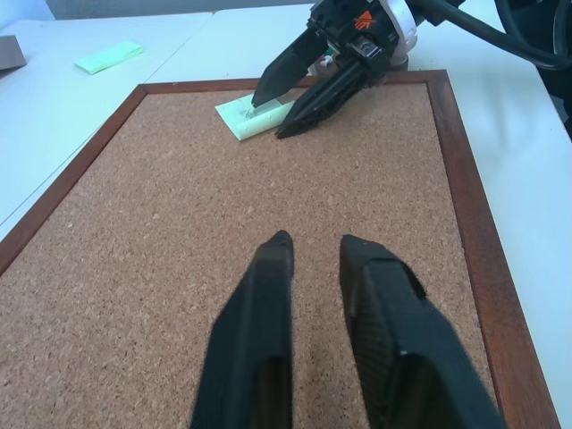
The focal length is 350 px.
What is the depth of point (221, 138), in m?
0.274
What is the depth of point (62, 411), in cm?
14.8
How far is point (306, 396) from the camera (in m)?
0.141
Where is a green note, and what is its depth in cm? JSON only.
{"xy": [116, 54], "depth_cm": 47.0}
